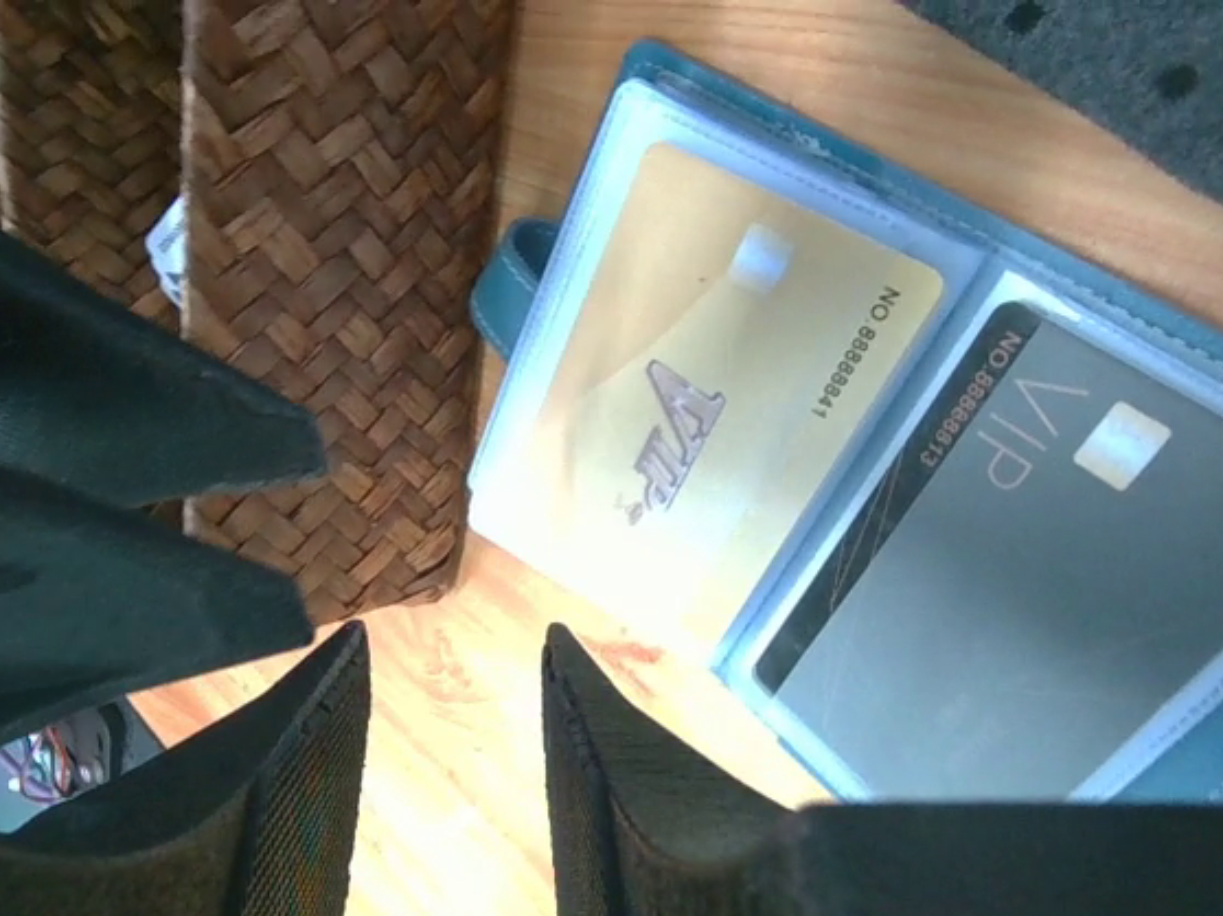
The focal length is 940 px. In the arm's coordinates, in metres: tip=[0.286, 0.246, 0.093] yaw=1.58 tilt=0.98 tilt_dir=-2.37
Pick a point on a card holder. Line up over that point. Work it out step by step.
Card holder: pixel (1090, 608)
Going straight down, the gripper lands at: (656, 577)
Offset right in the image ≈ 0.073 m
Offset up in the image ≈ 0.008 m (measured parallel to the ground, though from here the point appears below the landing spot)
Image right, in the arm's axes = (cos(yaw), sin(yaw)) = (cos(1.58), sin(1.58)) = (-0.009, 1.000)
Image up, in the arm's axes = (-sin(yaw), cos(yaw)) = (-1.000, -0.009)
Move = offset right × image right + offset up × image up = 0.073 × (-0.009, 1.000) + 0.008 × (-1.000, -0.009) = (-0.009, 0.073) m
Target = tip + move = (0.286, 0.246) + (-0.009, 0.073) = (0.277, 0.319) m
Length of the move = √((-0.009)² + 0.073²) = 0.074 m
Lined up before moving (within 0.02 m)? 0.074 ≥ 0.02, so no
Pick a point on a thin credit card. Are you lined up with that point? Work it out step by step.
Thin credit card: pixel (1083, 535)
Going straight down, the gripper lands at: (656, 577)
Offset right in the image ≈ 0.070 m
Offset up in the image ≈ 0.019 m
Image right, in the arm's axes = (cos(yaw), sin(yaw)) = (cos(1.58), sin(1.58)) = (-0.009, 1.000)
Image up, in the arm's axes = (-sin(yaw), cos(yaw)) = (-1.000, -0.009)
Move = offset right × image right + offset up × image up = 0.070 × (-0.009, 1.000) + 0.019 × (-1.000, -0.009) = (-0.020, 0.070) m
Target = tip + move = (0.286, 0.246) + (-0.020, 0.070) = (0.266, 0.316) m
Length of the move = √((-0.020)² + 0.070²) = 0.073 m
Lined up (within 0.02 m)? 0.073 ≥ 0.02, so no
